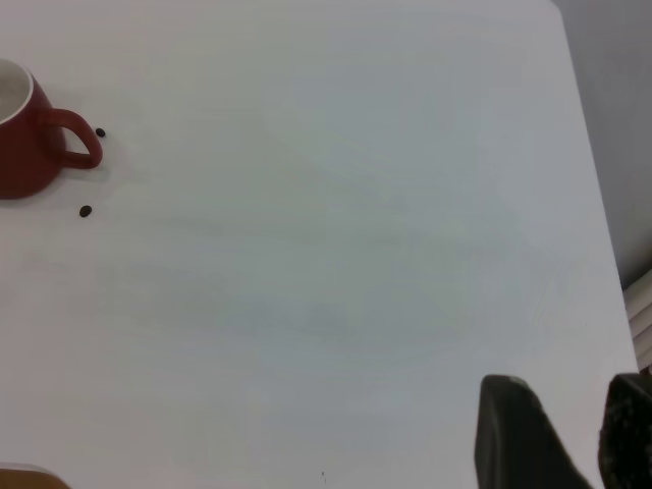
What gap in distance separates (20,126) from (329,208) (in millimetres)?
254

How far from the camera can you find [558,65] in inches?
26.69

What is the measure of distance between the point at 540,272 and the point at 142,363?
34.2 cm

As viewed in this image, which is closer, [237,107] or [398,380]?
[398,380]

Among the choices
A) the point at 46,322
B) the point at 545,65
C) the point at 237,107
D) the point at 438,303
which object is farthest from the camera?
the point at 545,65

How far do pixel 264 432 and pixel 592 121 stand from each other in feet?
1.99

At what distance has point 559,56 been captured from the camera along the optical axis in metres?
0.69

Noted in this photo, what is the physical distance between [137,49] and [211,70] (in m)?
0.08

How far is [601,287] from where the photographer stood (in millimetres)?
545

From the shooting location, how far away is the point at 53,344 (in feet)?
1.54

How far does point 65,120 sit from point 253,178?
16.2cm

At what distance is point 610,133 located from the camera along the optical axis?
0.82 meters

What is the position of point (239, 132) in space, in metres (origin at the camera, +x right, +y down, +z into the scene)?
(-0.076, -0.111, 0.588)

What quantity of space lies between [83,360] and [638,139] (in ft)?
2.38

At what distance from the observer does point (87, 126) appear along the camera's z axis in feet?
1.63

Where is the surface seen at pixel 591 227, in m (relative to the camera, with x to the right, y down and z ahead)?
(0.249, -0.020, 0.575)

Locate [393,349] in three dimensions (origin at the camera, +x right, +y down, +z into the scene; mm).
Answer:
(59, 80, 496)

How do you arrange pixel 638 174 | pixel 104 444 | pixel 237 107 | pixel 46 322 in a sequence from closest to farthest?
pixel 104 444, pixel 46 322, pixel 237 107, pixel 638 174

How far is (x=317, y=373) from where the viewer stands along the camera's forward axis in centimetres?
48.0

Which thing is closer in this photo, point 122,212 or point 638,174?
point 122,212

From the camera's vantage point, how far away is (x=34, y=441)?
0.43m

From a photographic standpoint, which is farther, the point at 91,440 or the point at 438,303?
the point at 438,303

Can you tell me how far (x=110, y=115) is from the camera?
1.904 ft
